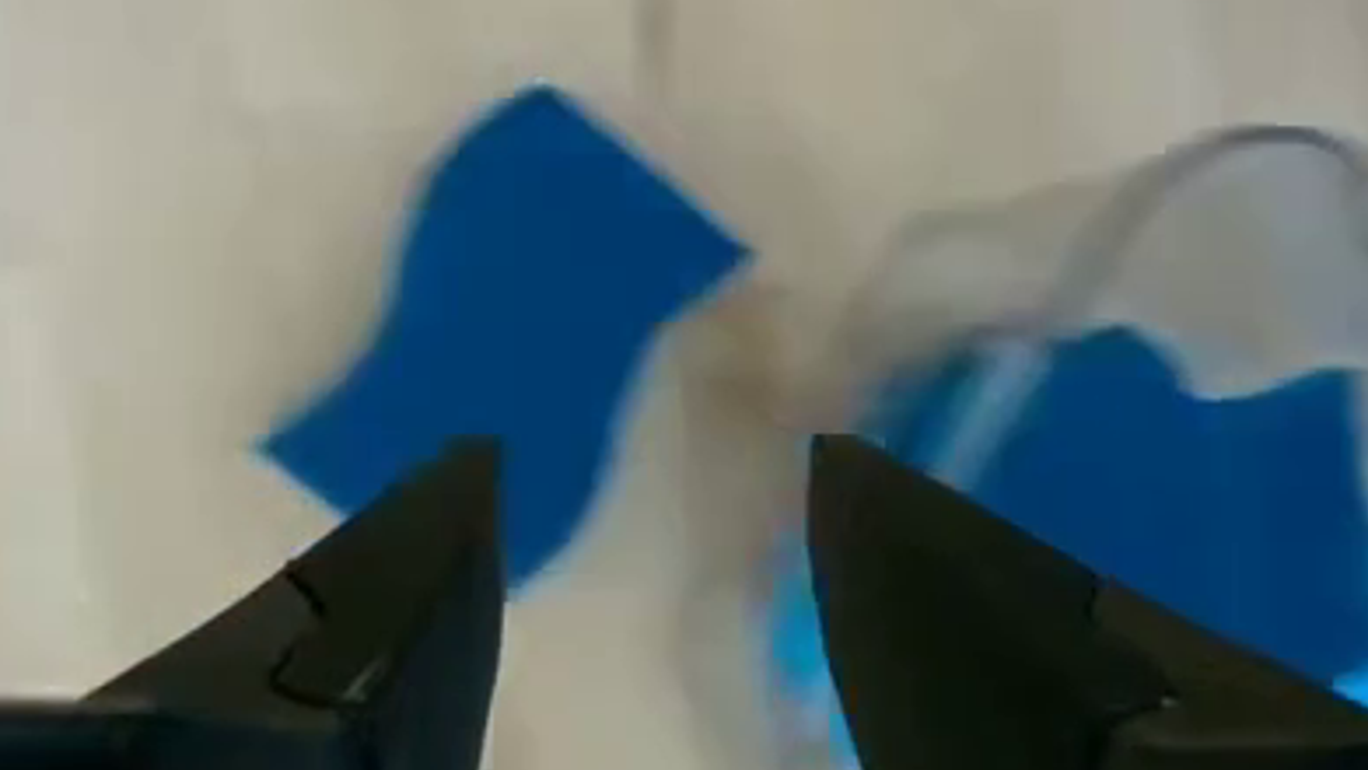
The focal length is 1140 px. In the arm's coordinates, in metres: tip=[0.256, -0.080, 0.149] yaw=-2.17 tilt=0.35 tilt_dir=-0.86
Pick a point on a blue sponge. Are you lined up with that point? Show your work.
Blue sponge: at (561, 257)
Spot straight below the gripper: (542, 368)
Offset right in the image ≈ 0.004 m
Offset up in the image ≈ 0.026 m
Image right, in the arm's axes = (cos(yaw), sin(yaw)) = (cos(-2.17), sin(-2.17)) = (-0.564, -0.826)
Image up, in the arm's axes = (-sin(yaw), cos(yaw)) = (0.826, -0.564)
Move = offset right × image right + offset up × image up = 0.004 × (-0.564, -0.826) + 0.026 × (0.826, -0.564) = (0.019, -0.018) m
Target = tip + move = (0.256, -0.080) + (0.019, -0.018) = (0.275, -0.098) m
Length of the move = √(0.019² + (-0.018)²) = 0.026 m
Lined up (within 0.02 m)? 0.026 ≥ 0.02, so no
